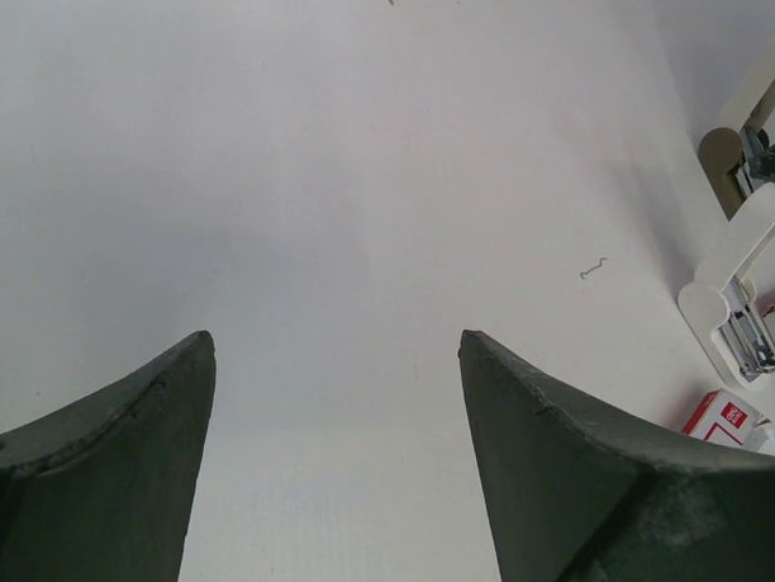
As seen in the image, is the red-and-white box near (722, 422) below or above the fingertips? Below
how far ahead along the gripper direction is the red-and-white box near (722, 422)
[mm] Roughly 31 mm
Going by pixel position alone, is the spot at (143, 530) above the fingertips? No
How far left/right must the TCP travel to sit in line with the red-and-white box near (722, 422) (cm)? Right: 18.4 cm
